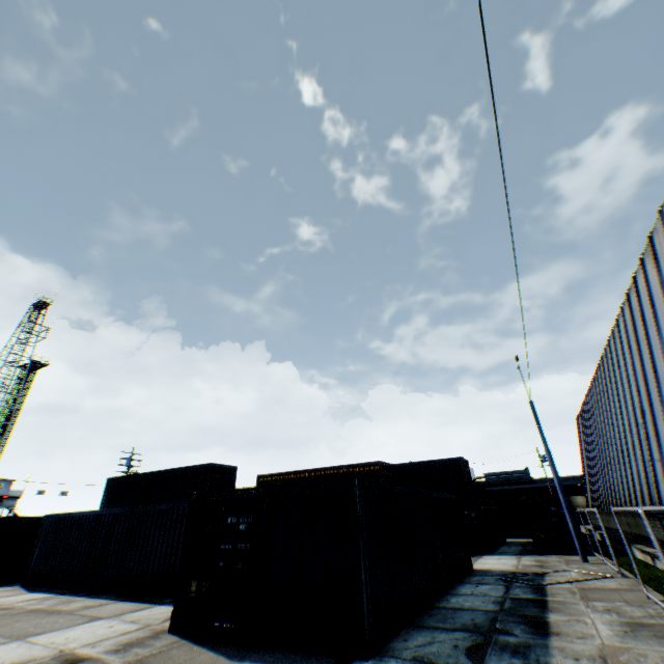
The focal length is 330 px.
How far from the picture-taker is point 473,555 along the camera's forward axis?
64.9ft

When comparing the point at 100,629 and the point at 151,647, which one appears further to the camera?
the point at 100,629

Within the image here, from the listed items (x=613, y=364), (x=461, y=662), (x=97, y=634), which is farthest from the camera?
(x=613, y=364)

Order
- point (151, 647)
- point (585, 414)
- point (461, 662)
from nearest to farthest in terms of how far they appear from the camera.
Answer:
point (461, 662) → point (151, 647) → point (585, 414)

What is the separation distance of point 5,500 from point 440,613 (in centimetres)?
5728

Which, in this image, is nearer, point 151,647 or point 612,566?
point 151,647

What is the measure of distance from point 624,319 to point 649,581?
1164 centimetres

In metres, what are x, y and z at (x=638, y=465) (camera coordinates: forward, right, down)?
(16.45, 15.19, 6.61)

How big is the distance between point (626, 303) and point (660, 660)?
15.6 metres

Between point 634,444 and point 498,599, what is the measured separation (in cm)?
1297

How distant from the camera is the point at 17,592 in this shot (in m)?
13.9

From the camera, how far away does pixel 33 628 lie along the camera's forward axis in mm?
8711

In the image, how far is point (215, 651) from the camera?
661 centimetres

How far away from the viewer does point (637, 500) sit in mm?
17031

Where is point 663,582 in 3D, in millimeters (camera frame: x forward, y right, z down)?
(11164, 11147, 8425)

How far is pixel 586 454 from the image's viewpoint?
3231 cm

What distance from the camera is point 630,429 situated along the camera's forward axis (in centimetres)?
1741

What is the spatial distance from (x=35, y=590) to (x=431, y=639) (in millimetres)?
17181

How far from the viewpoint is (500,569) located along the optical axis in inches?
579

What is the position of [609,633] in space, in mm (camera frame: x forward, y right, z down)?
(6652, 5561, 6039)

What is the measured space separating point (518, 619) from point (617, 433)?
57.4ft

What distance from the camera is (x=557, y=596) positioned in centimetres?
970

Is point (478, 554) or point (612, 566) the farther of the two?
point (478, 554)
